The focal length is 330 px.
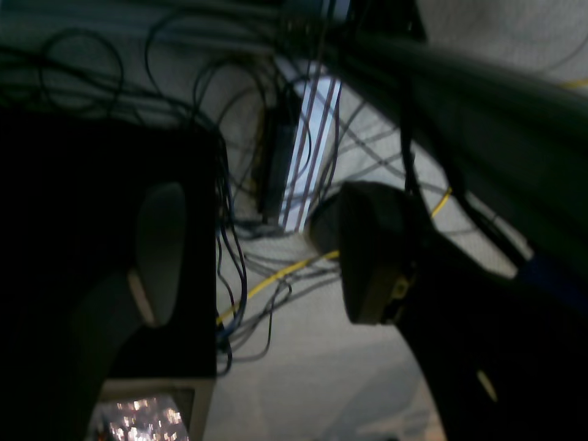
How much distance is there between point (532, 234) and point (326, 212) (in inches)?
23.36

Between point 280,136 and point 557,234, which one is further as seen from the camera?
point 280,136

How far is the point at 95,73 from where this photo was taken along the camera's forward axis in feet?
1.74

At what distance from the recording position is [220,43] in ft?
1.65

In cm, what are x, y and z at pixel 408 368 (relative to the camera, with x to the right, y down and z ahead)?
(44.4, 58.1, 133.2)

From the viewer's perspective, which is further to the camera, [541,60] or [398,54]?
[541,60]

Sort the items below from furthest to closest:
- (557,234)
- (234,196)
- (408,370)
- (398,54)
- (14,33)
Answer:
(408,370), (234,196), (14,33), (398,54), (557,234)

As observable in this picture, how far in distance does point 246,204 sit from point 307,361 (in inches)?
29.92

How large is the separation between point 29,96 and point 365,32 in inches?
21.81

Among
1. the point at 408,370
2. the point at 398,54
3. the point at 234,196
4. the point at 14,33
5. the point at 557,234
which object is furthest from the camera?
the point at 408,370

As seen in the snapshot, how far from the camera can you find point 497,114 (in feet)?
0.60

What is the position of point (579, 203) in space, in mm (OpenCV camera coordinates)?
(116, -7, 144)

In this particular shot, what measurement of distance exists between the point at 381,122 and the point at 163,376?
596 millimetres

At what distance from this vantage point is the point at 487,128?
0.19 metres

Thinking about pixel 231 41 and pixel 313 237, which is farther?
pixel 313 237

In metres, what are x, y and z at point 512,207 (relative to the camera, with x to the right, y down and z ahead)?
(0.110, -0.007, 0.176)

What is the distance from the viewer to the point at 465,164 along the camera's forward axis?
0.679 feet

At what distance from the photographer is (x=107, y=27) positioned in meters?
0.48

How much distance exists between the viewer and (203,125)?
0.61 metres

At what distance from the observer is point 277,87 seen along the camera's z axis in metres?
0.58

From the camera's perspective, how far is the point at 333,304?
3.486 ft

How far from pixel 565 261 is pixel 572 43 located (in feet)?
2.65

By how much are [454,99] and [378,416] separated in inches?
64.61
